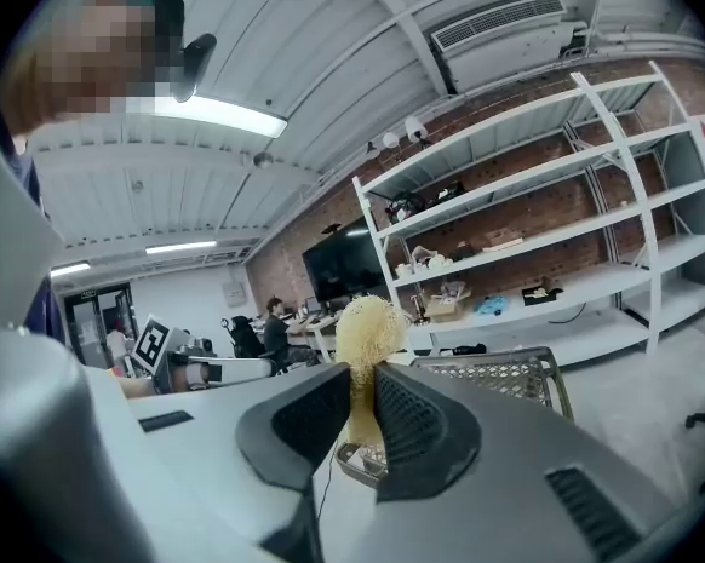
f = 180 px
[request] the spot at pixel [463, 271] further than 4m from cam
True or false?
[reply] False
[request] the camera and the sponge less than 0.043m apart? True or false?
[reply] False
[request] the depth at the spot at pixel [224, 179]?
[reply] 1.78m
